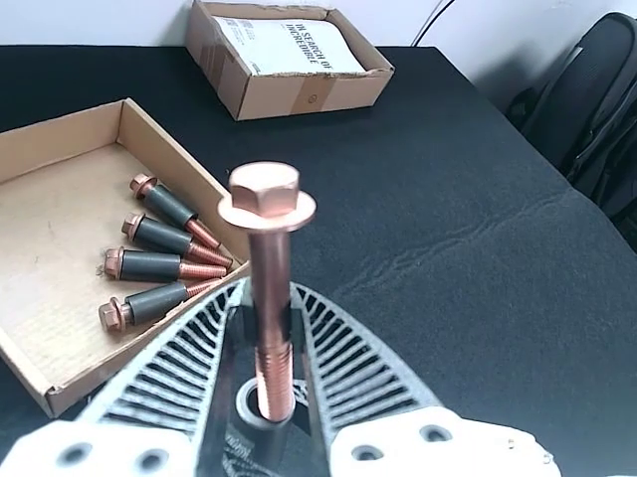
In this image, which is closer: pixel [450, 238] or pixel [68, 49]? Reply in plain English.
Comparing pixel [450, 238] with pixel [68, 49], the nearer to the camera is pixel [68, 49].
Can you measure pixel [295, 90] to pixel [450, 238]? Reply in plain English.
Going straight from pixel [295, 90] to pixel [450, 238] covers 8.2 inches.
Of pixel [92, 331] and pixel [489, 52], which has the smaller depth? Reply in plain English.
Between pixel [92, 331] and pixel [489, 52], the lens is nearest to pixel [92, 331].
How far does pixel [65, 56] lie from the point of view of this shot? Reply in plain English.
Relative to the camera, pixel [65, 56] sits at a depth of 15.0 inches.
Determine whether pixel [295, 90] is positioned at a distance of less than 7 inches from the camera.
No.
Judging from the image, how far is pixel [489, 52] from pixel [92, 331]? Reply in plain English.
As the crow flies, pixel [489, 52] to pixel [92, 331] is 28.6 inches.
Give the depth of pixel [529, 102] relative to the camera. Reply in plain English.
From the viewpoint of this photo, pixel [529, 102] is 34.7 inches away.
